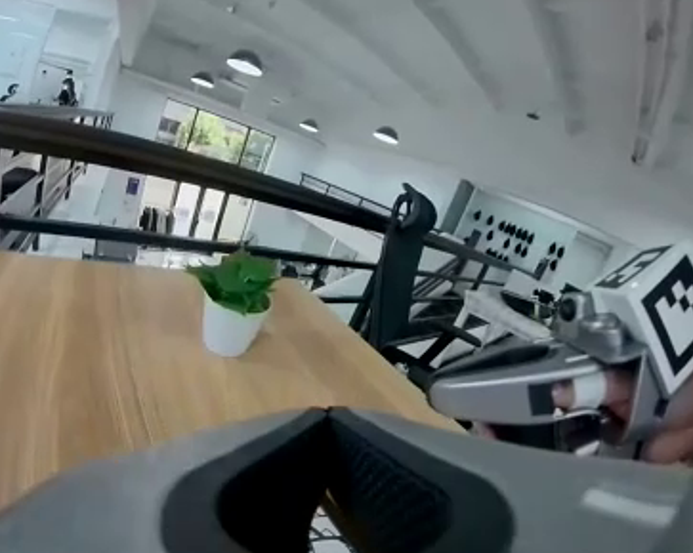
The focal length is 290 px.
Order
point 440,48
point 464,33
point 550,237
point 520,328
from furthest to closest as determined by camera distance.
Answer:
point 550,237
point 440,48
point 464,33
point 520,328

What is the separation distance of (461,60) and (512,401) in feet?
17.37

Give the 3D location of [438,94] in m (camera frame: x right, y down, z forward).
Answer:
(1.975, -3.831, 5.346)

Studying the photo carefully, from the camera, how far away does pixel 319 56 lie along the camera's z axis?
5.01m

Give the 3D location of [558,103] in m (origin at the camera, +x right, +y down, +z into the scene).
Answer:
(3.558, -2.828, 3.764)

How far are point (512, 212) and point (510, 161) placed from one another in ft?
5.16

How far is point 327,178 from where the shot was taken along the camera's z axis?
7.38 meters

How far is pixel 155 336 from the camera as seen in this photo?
39.7 cm

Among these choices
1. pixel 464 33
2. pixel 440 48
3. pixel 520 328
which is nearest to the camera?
pixel 520 328

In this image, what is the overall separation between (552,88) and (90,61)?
277.50 inches

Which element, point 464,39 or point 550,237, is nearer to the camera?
point 464,39

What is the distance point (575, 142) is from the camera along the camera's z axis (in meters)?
4.44

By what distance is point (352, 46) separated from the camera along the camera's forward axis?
437.3 centimetres

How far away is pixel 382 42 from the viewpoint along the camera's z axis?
4.12 metres

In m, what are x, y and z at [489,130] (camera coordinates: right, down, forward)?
(3.092, -3.097, 5.444)

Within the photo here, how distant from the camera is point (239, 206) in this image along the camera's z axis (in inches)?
286.72

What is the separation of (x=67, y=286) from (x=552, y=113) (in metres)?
6.39

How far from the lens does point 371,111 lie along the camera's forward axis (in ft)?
22.16

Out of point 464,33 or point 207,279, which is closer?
point 207,279

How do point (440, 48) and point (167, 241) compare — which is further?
point (440, 48)

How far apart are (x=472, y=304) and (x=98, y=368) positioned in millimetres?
2039

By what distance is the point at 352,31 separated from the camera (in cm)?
390.9

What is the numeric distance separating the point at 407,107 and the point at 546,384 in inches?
300.75
